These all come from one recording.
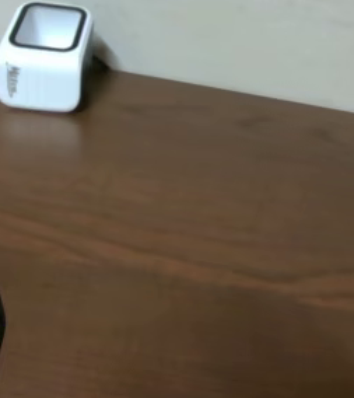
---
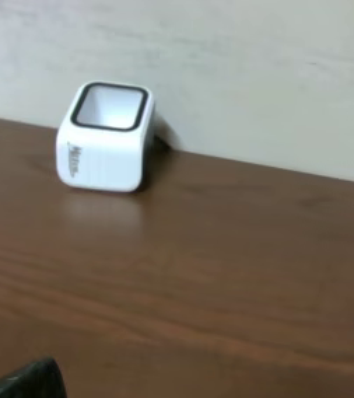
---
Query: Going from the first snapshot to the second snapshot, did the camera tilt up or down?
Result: up
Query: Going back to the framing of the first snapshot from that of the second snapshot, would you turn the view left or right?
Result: right
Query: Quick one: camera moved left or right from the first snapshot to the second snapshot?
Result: left
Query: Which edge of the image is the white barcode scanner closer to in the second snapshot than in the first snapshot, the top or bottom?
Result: bottom
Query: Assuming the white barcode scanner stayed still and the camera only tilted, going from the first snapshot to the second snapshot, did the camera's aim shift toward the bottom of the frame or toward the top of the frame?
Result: toward the top of the frame
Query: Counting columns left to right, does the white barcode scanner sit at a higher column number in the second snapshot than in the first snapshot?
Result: yes
